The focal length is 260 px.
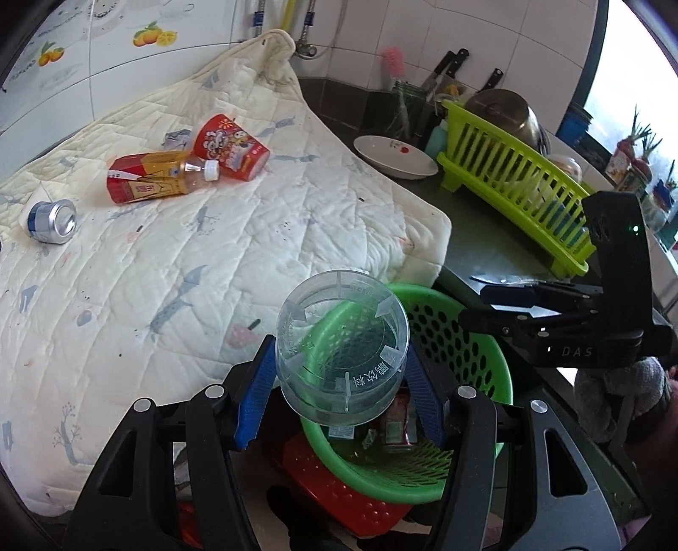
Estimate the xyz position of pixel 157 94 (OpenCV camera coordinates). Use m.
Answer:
(-0.368, -0.359, 0.331)

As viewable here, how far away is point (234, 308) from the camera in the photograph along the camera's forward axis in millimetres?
230

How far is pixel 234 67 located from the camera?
0.345 meters

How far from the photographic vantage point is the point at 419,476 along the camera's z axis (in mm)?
238

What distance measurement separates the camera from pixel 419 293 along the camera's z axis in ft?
1.117

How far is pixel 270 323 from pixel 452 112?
47.9cm

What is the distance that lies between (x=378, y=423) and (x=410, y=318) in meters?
0.188

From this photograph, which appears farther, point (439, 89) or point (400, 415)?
point (439, 89)

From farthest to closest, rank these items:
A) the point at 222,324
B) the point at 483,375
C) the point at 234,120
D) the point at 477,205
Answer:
the point at 477,205
the point at 234,120
the point at 483,375
the point at 222,324

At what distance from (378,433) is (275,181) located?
43.6 centimetres

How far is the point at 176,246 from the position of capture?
10.27 inches

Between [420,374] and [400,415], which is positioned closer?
[420,374]

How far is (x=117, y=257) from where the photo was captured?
230 millimetres

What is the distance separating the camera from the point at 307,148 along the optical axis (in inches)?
17.80

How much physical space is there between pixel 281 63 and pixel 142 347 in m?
0.516

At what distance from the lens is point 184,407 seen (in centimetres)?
6.7

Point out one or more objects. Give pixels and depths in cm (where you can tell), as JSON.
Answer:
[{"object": "quilt", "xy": [212, 254], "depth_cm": 26.4}, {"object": "bottle", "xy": [161, 176], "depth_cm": 27.6}, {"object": "green basket", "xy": [458, 339], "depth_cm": 34.8}, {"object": "can", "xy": [53, 221]}, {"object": "red paper cup", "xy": [231, 148], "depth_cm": 31.3}, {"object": "clear plastic cup", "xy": [341, 352]}]

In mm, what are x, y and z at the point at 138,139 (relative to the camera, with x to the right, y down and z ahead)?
(-404, -268, 349)
